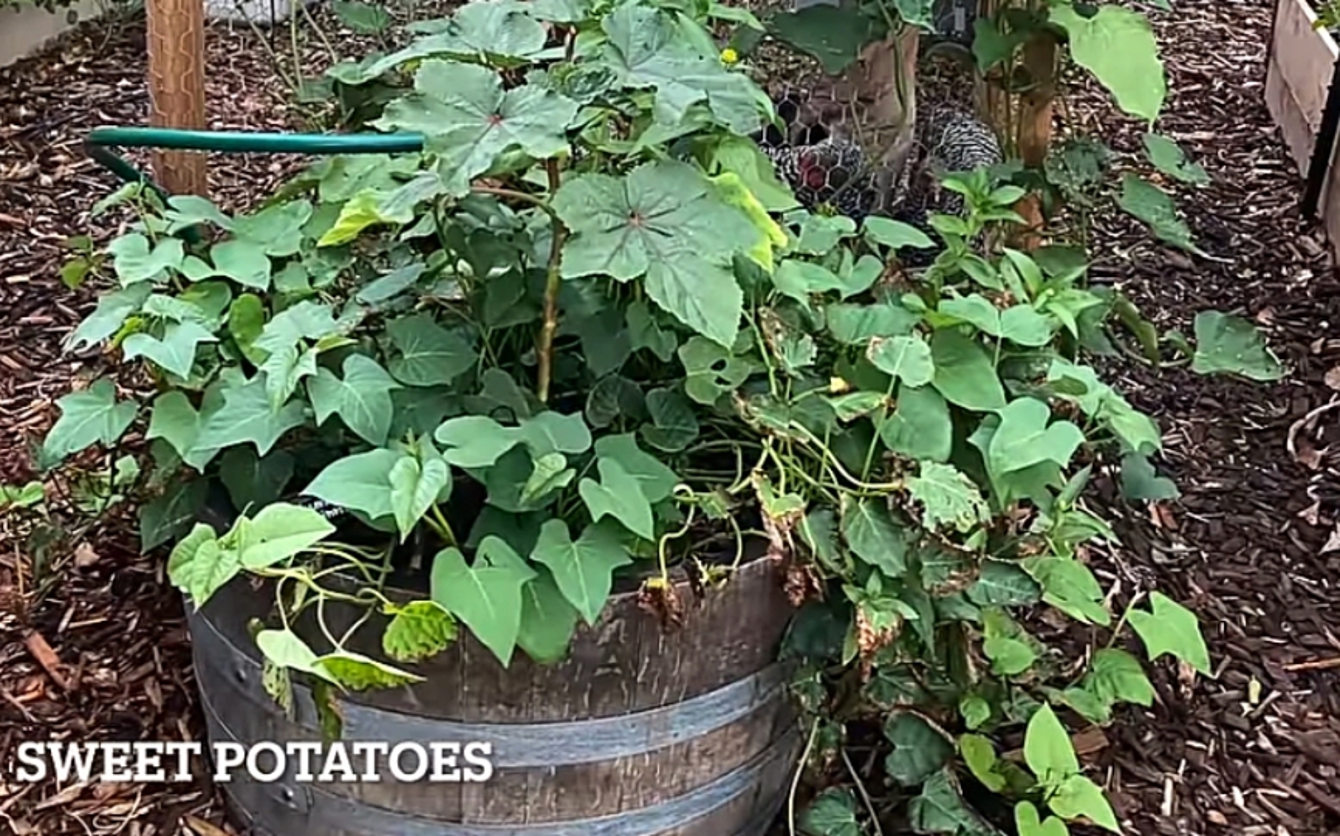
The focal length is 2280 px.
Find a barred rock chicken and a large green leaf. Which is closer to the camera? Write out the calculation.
Barred rock chicken: at (859, 178), depth ≈ 331.0 cm
Large green leaf: at (659, 242), depth ≈ 232.0 cm
Comparison: 232.0 < 331.0
Answer: large green leaf
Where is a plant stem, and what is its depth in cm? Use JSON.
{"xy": [551, 293], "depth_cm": 248.1}
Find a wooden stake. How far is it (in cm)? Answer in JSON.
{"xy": [1035, 124], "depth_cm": 315.1}
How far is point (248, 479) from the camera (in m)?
2.52
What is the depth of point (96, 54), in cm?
491.3
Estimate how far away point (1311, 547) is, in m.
3.32
